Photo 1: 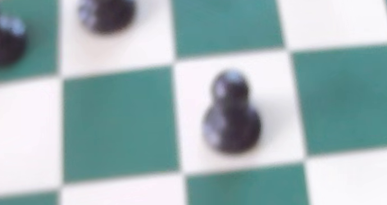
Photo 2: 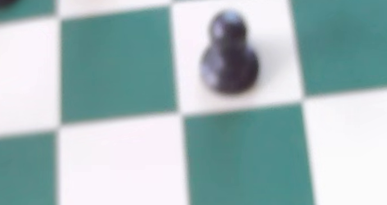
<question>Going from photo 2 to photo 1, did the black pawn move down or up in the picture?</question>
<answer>down</answer>
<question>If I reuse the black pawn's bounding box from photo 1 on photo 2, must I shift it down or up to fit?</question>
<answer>up</answer>
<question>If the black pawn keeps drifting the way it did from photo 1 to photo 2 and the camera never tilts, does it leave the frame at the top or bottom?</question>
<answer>top</answer>
